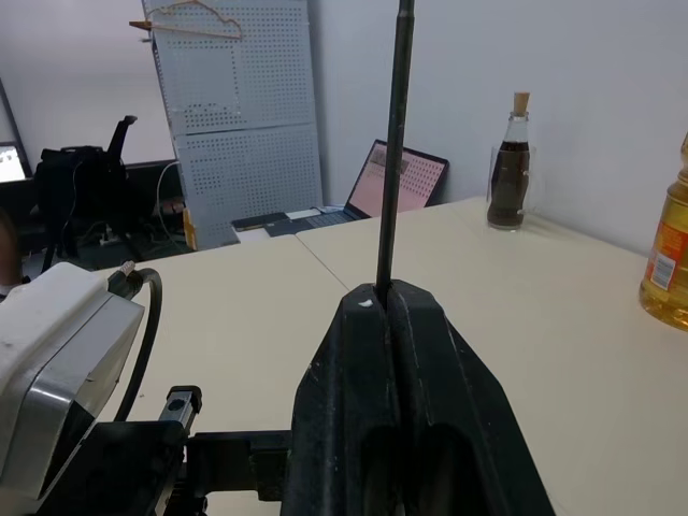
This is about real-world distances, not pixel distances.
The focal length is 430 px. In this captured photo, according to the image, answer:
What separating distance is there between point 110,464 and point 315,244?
1.759 feet

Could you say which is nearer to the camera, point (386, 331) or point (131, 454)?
point (386, 331)

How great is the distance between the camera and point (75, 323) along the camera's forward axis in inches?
4.16

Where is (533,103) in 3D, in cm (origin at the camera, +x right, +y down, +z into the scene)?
(31.5, -25.1, 68.0)

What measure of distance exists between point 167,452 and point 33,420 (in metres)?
0.05

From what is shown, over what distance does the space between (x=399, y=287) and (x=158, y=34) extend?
4.807 ft

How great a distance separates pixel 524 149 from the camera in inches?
24.15

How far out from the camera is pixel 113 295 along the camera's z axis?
12.0cm

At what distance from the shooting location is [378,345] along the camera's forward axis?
2.73 inches

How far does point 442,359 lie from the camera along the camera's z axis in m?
0.07

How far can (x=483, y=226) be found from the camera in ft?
2.25

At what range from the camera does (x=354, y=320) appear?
0.244ft

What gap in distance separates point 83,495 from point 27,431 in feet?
0.12

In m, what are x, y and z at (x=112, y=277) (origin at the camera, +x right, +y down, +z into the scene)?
(-0.072, 0.006, 0.134)

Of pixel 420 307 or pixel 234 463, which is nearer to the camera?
pixel 420 307

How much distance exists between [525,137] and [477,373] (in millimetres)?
642

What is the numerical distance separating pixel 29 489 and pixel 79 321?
1.49 inches

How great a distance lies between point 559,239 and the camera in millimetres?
628

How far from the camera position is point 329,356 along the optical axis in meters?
0.07

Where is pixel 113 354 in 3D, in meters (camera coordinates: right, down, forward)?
(-0.059, 0.025, 0.110)

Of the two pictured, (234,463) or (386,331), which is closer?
(386,331)
